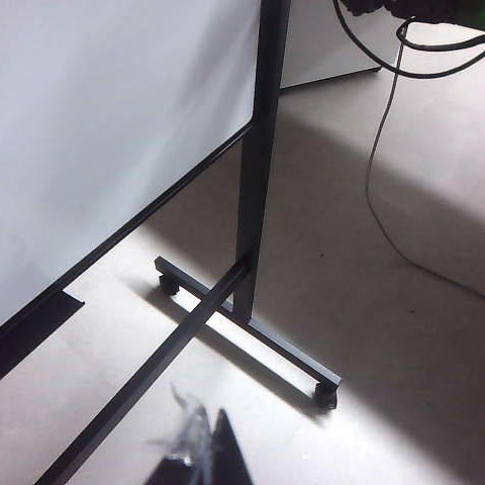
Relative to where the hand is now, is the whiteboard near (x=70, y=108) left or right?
The whiteboard near (x=70, y=108) is positioned to the gripper's left.
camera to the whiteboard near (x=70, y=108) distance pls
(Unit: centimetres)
Relative to the camera, the whiteboard near (x=70, y=108) sits at a depth of 33.3 cm.
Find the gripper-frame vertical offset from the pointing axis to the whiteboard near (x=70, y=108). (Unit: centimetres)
Viewed through the wrist-mounted camera, the whiteboard near (x=70, y=108) is displaced vertically from the gripper's boresight by 0.3 cm up.
